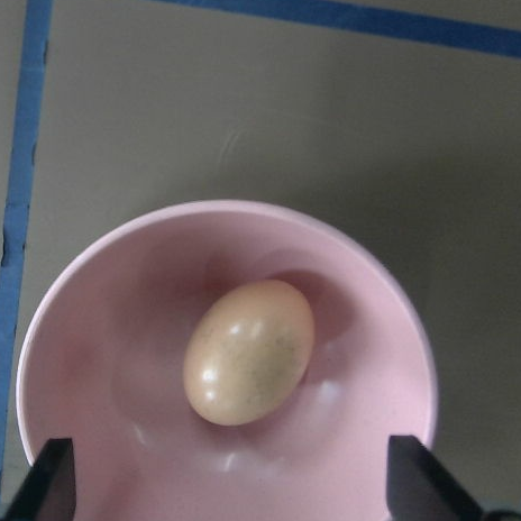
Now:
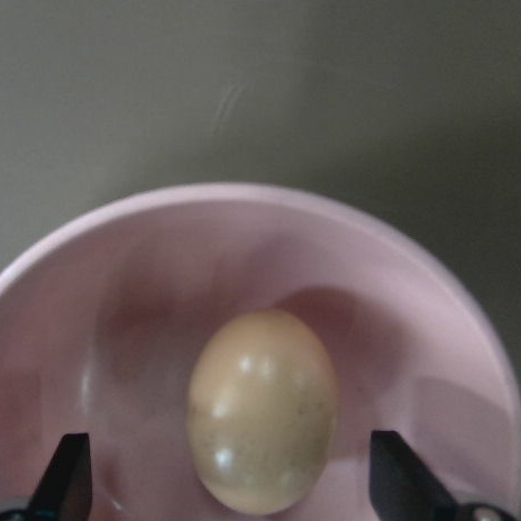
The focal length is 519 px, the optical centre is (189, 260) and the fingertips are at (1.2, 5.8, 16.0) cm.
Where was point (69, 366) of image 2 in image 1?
[109, 331]
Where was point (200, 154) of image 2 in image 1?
[210, 179]
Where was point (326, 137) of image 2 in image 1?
[305, 168]
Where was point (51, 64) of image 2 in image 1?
[100, 114]
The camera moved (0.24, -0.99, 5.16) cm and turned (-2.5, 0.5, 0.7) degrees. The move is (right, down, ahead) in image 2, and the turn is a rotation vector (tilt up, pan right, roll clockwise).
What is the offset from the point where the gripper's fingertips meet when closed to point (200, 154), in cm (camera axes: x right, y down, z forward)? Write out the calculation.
In image 1: (210, 179)
Lens distortion: small
Without the rotation = (210, 179) rotated by (2.5, -0.5, -0.7) degrees = (204, 155)
Disparity in x = 204 − 200 = 4 px, too small to triangulate
Depth by eye ≈ 15.5 cm
Right of the camera = (x − centre x) × depth / focal length = (200 − 189) × 15.5 / 519 = 0.3 cm
Down from the camera = (y − centre y) × depth / focal length = (154 − 260) × 15.5 / 519 = -3.2 cm
Offset = (right, down, depth) − fingertips = (0.3, -3.2, 15.5) − (1.2, 5.8, 16.0) = (-0.9, -9.0, -0.5) cm
Between the fingers? no
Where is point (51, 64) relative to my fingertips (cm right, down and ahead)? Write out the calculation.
In image 1: (100, 114)
Lens distortion: small
Without the rotation = (100, 114) rotated by (2.5, -0.5, -0.7) degrees = (92, 90)
Disparity in x = 92 − 51 = 41 px
Pixels from centre = 92 − 189 = -97 px
Depth = (focal length × move right − pixels from centre × move ahead) / disparity = (519 × 0.24 − (-97) × 5.16) / 41 = (124.56 − (-500.52)) / 41 = 625.08 / 41 = 15.2 cm
Right of the camera = (x − centre x) × depth / focal length = (51 − 189) × 15.2 / 519 = -4.0 cm
Down from the camera = (y − centre y) × depth / focal length = (64 − 260) × 15.2 / 519 = -5.7 cm
Offset = (right, down, depth) − fingertips = (-4.0, -5.7, 15.2) − (1.2, 5.8, 16.0) = (-5.2, -11.5, -0.8) cm
Between the fingers? no
